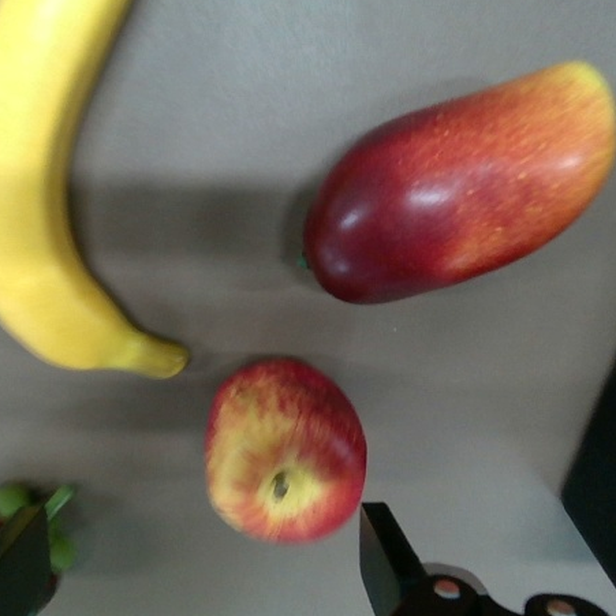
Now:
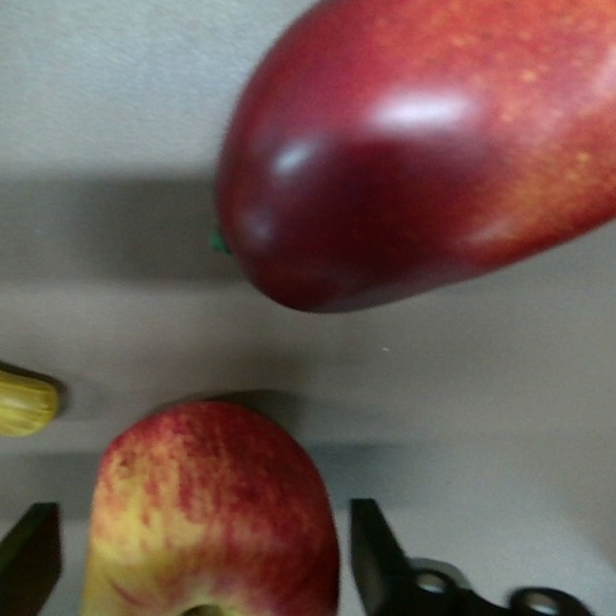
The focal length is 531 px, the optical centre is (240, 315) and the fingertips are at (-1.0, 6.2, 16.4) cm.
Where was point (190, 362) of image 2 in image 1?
[267, 334]
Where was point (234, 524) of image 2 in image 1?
[310, 421]
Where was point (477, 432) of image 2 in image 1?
[453, 386]
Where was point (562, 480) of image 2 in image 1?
[511, 421]
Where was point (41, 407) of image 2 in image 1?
[179, 359]
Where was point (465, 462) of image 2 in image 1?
[445, 406]
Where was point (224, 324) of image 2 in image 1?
[293, 309]
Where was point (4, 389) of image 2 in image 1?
[157, 349]
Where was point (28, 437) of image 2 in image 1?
[165, 379]
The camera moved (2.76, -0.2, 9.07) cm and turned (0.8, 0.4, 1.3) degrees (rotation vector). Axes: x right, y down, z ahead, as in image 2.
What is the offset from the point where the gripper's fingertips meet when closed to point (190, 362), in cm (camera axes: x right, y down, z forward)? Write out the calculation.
Match in image 1: (267, 334)
Lens distortion: small
Without the rotation = (267, 334) rotated by (-0.8, -0.4, -1.3) degrees = (264, 341)
Parallax in x = 264 - 190 = 74 px
Pixels from centre = 264 - 240 = 24 px
Depth = (focal length * move right - pixels from centre * move ahead) / parallax = (531 * 2.76 - 24 * 9.07) / 74 = (1465.56 - 217.68) / 74 = 1247.88 / 74 = 16.9 cm
Right of the camera = (x - centre x) * depth / focal length = (190 - 240) * 16.9 / 531 = -1.6 cm
Down from the camera = (y - centre y) * depth / focal length = (362 - 315) * 16.9 / 531 = 1.5 cm
From the fingertips = (right, down, depth) - fingertips = (-1.6, 1.5, 16.9) - (-1.0, 6.2, 16.4) = (-0.6, -4.7, 0.5) cm
Between the fingers? no
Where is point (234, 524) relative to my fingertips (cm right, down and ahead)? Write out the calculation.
Match in image 1: (310, 421)
Lens distortion: small
Without the rotation = (310, 421) rotated by (-0.8, -0.4, -1.3) degrees = (309, 427)
Parallax in y = 427 - 524 = -97 px
Pixels from centre = 427 - 315 = 112 px
Depth = (focal length * move down - pixels from centre * move ahead) / parallax = (531 * (-0.2) - 112 * 9.07) / (-97) = (-106.2 - 1015.84) / (-97) = -1122.04 / (-97) = 11.6 cm
Right of the camera = (x - centre x) * depth / focal length = (234 - 240) * 11.6 / 531 = -0.1 cm
Down from the camera = (y - centre y) * depth / focal length = (524 - 315) * 11.6 / 531 = 4.6 cm
From the fingertips = (right, down, depth) - fingertips = (-0.1, 4.6, 11.6) - (-1.0, 6.2, 16.4) = (0.9, -1.6, -4.8) cm
Between the fingers? no
